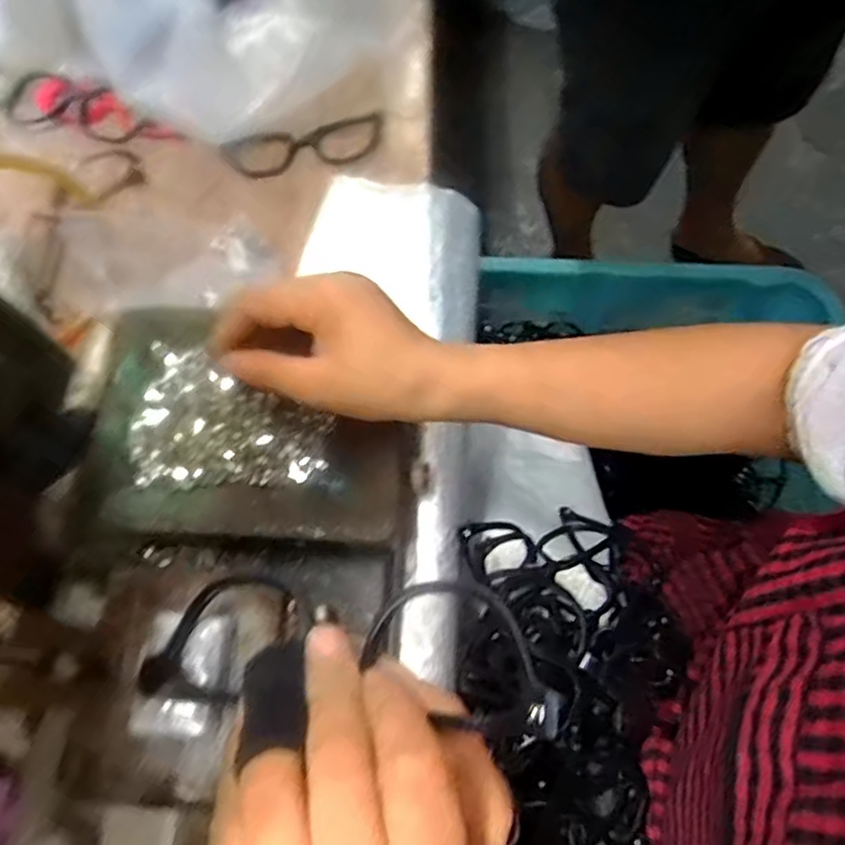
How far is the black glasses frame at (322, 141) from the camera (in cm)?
68.1
